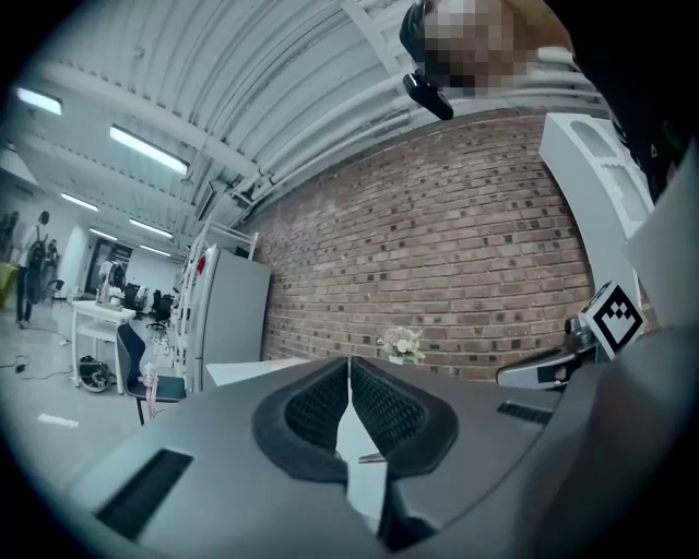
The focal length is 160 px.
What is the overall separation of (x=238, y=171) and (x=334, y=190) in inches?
60.44

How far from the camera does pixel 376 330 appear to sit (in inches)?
34.10

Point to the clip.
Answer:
[369, 460]

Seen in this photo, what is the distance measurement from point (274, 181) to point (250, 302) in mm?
1414

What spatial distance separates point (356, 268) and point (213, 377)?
983mm

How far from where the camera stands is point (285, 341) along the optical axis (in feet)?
4.09

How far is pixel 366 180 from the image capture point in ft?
3.93

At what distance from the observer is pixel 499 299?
0.57m

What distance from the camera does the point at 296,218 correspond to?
5.257 feet

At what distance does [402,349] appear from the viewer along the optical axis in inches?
20.88

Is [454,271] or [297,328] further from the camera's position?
[297,328]

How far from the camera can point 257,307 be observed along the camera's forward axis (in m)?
1.34

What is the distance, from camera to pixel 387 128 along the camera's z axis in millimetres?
1082

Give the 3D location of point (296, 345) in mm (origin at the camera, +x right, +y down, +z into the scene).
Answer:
(-391, 517, 1167)

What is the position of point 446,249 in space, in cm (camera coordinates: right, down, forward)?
(49.9, -14.3, 76.4)

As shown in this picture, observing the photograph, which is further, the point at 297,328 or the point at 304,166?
the point at 304,166

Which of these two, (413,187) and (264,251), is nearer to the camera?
(413,187)

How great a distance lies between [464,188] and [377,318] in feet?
2.96
